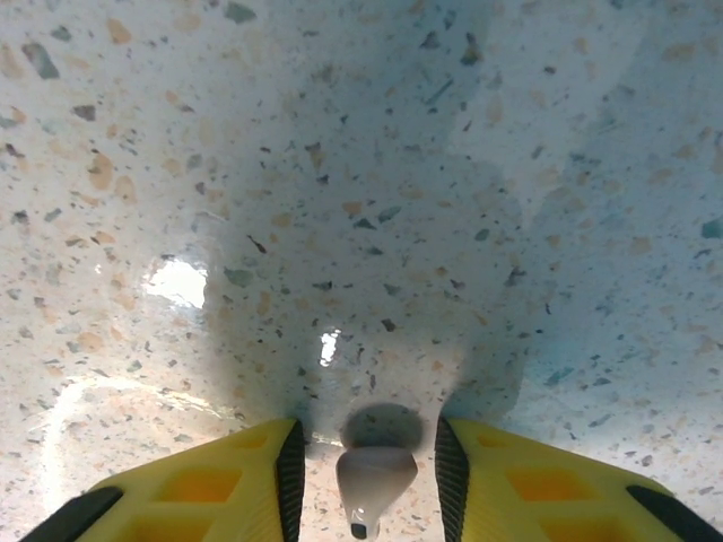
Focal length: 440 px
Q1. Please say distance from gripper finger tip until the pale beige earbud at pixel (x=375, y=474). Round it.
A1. roughly 1 centimeter

